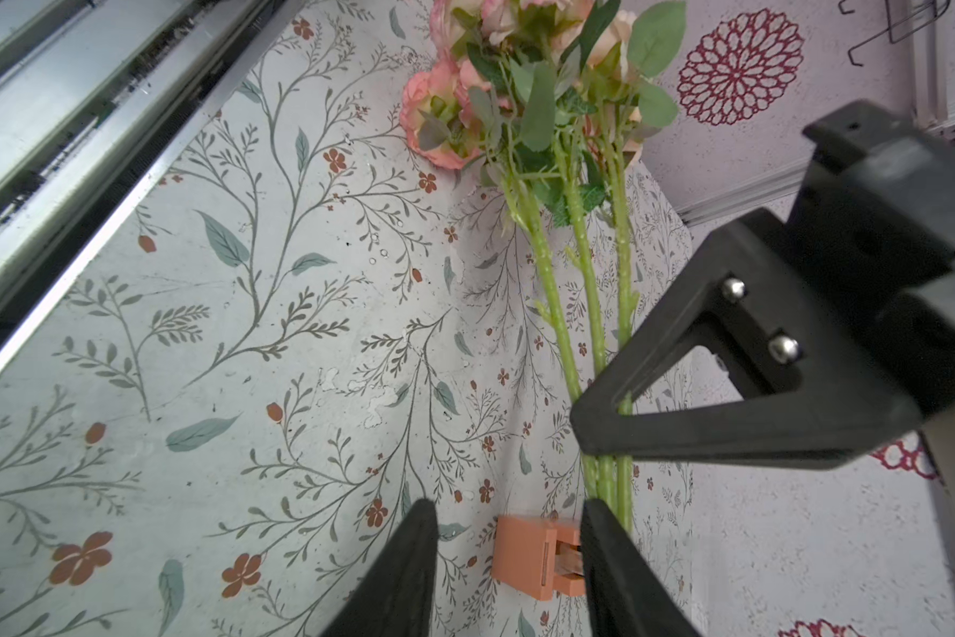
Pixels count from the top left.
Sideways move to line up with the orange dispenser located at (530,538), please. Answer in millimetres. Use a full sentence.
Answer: With respect to the gripper tips, the lateral displacement of the orange dispenser located at (530,538) is 14 millimetres to the right.
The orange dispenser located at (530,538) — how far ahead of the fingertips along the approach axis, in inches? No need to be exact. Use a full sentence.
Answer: The approach depth from the fingertips to the orange dispenser located at (530,538) is about 5 inches.
